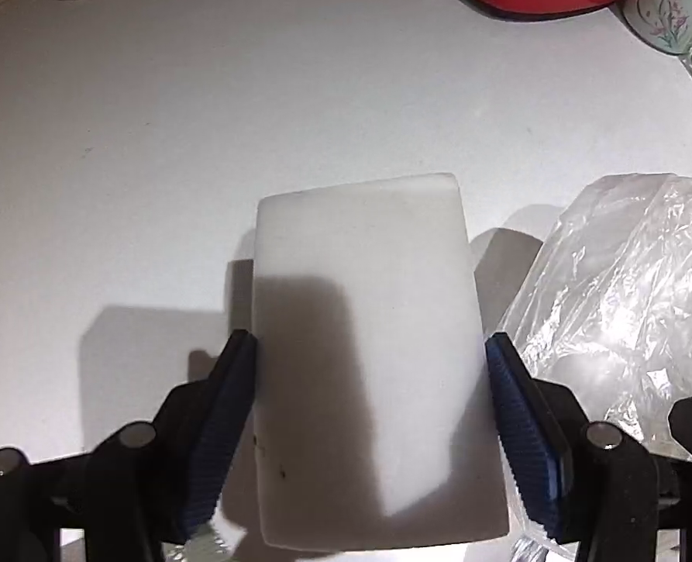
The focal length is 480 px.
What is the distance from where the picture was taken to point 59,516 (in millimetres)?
69

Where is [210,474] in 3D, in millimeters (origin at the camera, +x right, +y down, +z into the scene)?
(-27, 38, 86)

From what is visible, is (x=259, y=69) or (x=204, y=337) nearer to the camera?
(x=204, y=337)

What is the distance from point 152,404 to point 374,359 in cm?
15.4

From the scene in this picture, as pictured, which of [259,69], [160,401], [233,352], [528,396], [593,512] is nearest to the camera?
[593,512]

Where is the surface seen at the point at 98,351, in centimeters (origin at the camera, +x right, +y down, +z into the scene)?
(-13.3, 4.1, 23.1)

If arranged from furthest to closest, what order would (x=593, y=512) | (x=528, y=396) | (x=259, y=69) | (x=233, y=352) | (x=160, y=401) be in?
(x=259, y=69) > (x=160, y=401) > (x=233, y=352) > (x=528, y=396) > (x=593, y=512)

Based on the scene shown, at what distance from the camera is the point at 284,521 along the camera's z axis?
0.106 meters

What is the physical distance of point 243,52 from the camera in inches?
12.45

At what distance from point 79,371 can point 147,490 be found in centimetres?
19.0

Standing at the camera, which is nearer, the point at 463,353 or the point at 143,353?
the point at 463,353

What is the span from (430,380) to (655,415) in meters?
0.086

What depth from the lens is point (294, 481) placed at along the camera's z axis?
10.9 cm

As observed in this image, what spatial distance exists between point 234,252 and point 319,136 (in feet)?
0.301

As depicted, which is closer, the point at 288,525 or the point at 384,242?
the point at 288,525

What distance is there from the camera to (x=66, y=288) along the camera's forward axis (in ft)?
0.798

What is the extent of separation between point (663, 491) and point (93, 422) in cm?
24.3

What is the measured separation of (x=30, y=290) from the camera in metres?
0.242

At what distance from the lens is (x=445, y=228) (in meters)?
0.130

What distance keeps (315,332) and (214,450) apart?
0.044 m

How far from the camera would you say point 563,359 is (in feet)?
0.479

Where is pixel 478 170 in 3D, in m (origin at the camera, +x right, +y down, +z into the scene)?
(0.081, -0.067, 0.280)

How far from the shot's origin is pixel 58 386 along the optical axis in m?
0.222
